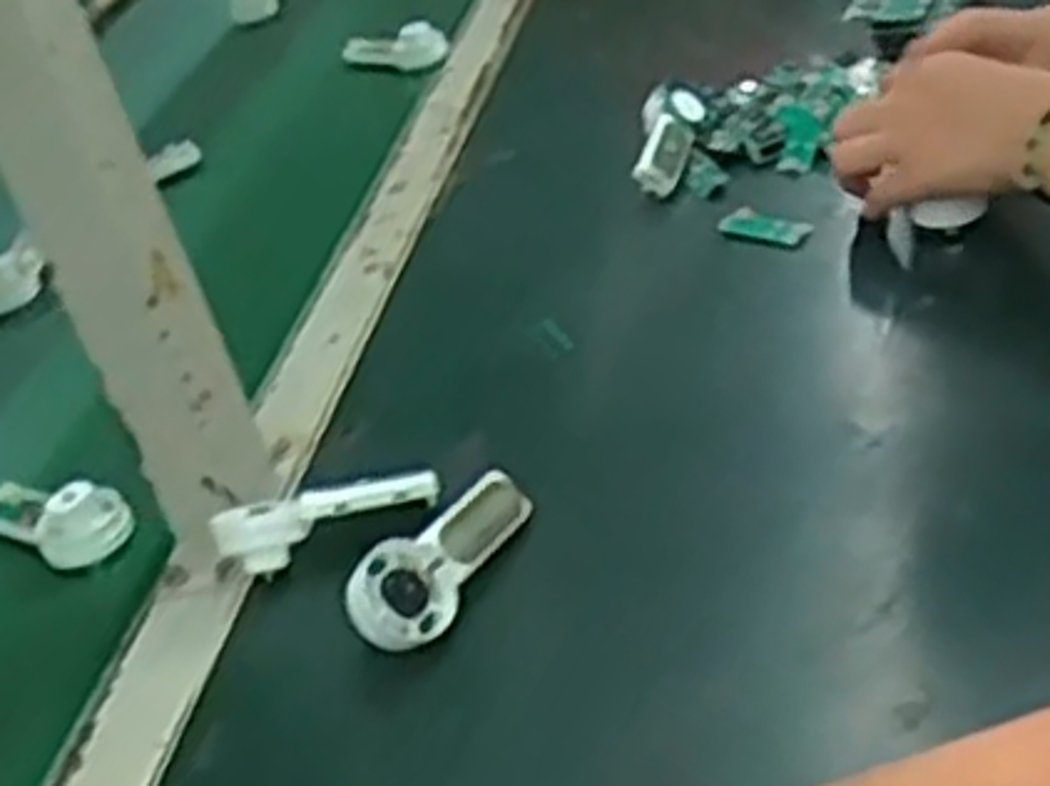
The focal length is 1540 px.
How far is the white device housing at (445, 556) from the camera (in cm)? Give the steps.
Endpoints: (360, 637), (515, 482)
Real size: about 8.8 cm
Apparent size = sqrt((515 - 360)^2 + (637 - 482)^2) = 219 px
Depth = focal length * real size / apparent size = 1540 * 8.8 / 219 = 61.9 cm
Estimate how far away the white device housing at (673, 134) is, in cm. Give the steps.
Endpoints: (682, 87), (646, 194)
Real size: about 6.8 cm
Apparent size = sqrt((682 - 646)^2 + (194 - 87)^2) = 113 px
Depth = focal length * real size / apparent size = 1540 * 6.8 / 113 = 92.7 cm
